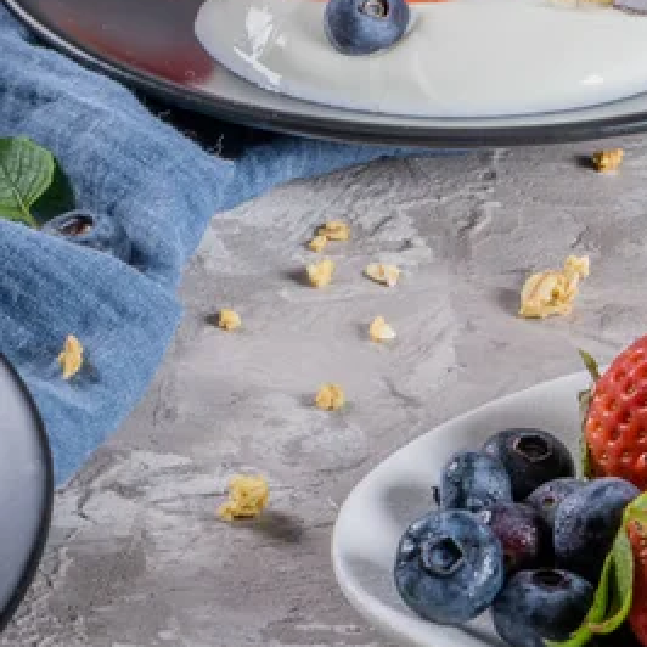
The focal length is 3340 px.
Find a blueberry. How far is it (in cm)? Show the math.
Location: (448, 567)
Endpoints: (448, 514), (448, 621)
Size in pixels = 621 - 514 = 107 px
Actual size ~ 1.5 cm
Distance from the camera = focal length * actual size / size in pixels = 3340 * 1.5 / 107 = 46.8 cm
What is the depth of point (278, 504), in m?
0.544
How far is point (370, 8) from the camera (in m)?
0.629
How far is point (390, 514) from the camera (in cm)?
50.8
